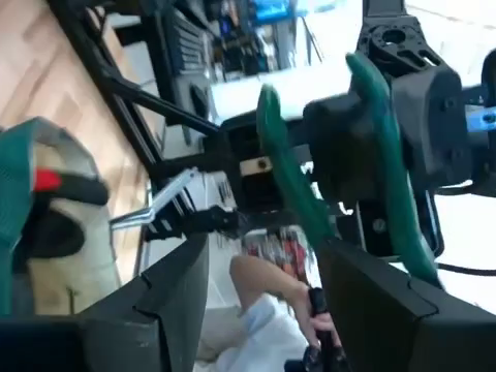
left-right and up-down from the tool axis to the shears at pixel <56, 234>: left: 12 cm, down: 4 cm
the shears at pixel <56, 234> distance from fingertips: 15 cm
